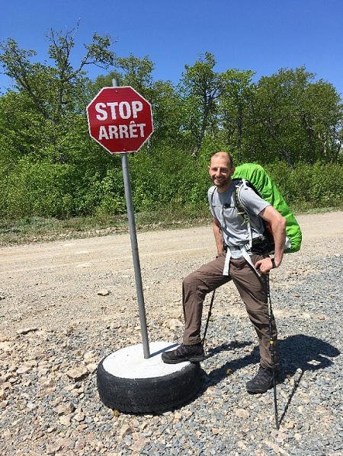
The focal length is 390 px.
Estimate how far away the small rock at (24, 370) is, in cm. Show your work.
Edges: (16, 372), (31, 367)
True size ≈ 17.7 cm
Size in pixels = √((31 − 16)² + (372 − 367)²) = 16 px
Distance = focal length × true size ÷ size in pixels = 390 × 17.7 ÷ 16 = 431.4 cm
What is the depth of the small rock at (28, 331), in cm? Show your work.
Edges: (16, 333), (38, 329)
True size ≈ 29.3 cm
Size in pixels = √((38 − 16)² + (333 − 329)²) = 22 px
Distance = focal length × true size ÷ size in pixels = 390 × 29.3 ÷ 22 = 519.4 cm
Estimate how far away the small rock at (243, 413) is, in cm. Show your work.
Edges: (235, 412), (249, 414)
True size ≈ 11.8 cm
Size in pixels = √((249 − 235)² + (414 − 412)²) = 14 px
Distance = focal length × true size ÷ size in pixels = 390 × 11.8 ÷ 14 = 328.7 cm
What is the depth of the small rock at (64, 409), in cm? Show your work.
Edges: (54, 411), (75, 407)
True size ≈ 19.2 cm
Size in pixels = √((75 − 54)² + (411 − 407)²) = 21 px
Distance = focal length × true size ÷ size in pixels = 390 × 19.2 ÷ 21 = 356.6 cm
